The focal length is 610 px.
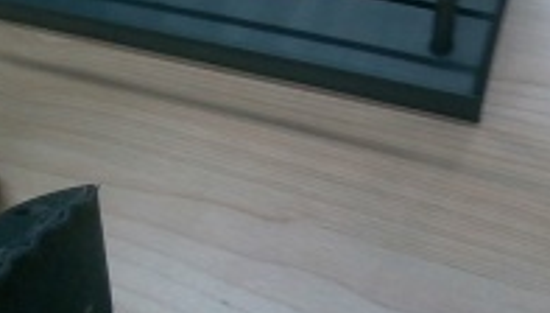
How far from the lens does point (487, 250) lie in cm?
19.0

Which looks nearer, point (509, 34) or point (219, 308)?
point (219, 308)

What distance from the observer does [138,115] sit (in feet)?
0.816

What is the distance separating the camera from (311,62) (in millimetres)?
234

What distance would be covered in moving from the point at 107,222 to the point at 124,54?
3.31 inches

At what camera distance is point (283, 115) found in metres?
0.237

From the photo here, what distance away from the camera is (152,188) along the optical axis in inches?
8.90

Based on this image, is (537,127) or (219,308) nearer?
(219,308)

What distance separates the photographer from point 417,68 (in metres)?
0.221

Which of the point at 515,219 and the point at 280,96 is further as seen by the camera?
the point at 280,96

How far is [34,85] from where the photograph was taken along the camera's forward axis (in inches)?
10.54

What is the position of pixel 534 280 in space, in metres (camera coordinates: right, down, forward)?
(0.081, 0.039, 0.182)

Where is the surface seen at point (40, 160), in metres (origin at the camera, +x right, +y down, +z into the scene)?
(-0.088, 0.002, 0.242)

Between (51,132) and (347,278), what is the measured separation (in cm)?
13.3

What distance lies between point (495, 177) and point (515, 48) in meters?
0.065

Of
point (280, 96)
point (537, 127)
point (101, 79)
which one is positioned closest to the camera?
point (537, 127)

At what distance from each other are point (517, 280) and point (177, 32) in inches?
6.39

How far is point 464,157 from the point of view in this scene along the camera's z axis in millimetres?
213

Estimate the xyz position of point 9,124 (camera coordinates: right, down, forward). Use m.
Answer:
(-0.105, -0.013, 0.257)

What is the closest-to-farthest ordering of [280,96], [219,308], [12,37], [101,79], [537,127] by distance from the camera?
[219,308], [537,127], [280,96], [101,79], [12,37]

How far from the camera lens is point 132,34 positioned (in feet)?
0.871

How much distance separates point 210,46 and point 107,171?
0.064 m

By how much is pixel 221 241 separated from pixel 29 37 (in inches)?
5.74
